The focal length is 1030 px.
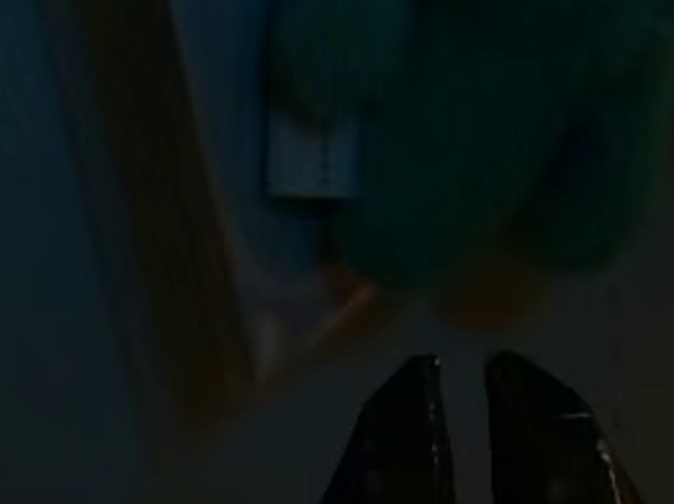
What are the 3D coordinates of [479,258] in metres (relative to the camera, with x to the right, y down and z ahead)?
(0.026, 0.001, 0.187)

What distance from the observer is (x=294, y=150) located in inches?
6.73

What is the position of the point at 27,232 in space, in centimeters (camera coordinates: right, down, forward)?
(-5.0, -0.3, 16.9)

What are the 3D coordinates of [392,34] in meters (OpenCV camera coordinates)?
(0.009, -0.034, 0.162)

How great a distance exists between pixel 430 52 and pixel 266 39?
26 millimetres

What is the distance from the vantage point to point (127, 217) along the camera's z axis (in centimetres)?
17.5

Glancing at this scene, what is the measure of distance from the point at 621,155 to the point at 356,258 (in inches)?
1.94

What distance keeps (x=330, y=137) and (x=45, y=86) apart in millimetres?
46

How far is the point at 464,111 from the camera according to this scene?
0.167 meters

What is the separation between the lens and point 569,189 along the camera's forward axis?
0.181m

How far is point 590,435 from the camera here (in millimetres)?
90

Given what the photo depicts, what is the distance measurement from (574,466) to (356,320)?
0.113 metres

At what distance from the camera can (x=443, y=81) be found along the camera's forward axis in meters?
0.165

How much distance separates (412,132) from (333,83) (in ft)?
0.052

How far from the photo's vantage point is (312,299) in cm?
18.6

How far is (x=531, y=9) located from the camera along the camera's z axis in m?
0.157

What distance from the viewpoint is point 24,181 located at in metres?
0.167
